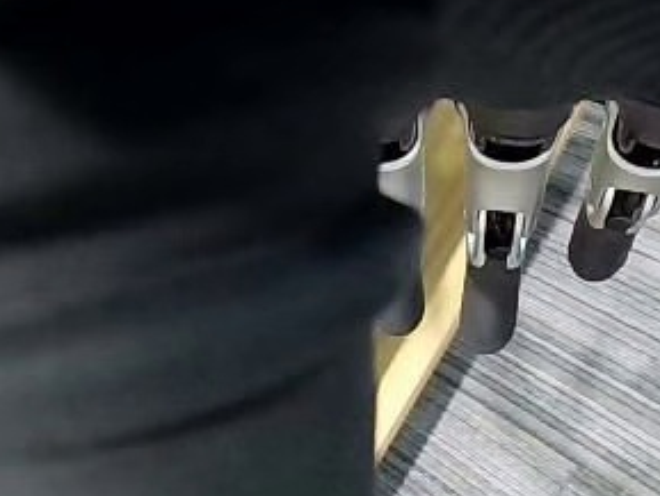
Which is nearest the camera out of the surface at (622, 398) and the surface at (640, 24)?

the surface at (640, 24)

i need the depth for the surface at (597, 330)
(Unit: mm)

593 millimetres

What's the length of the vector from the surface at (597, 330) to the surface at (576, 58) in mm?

562 millimetres

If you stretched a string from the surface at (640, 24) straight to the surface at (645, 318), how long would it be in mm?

560 millimetres

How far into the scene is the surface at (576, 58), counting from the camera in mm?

81 millimetres

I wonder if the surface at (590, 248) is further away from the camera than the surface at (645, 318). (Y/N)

N

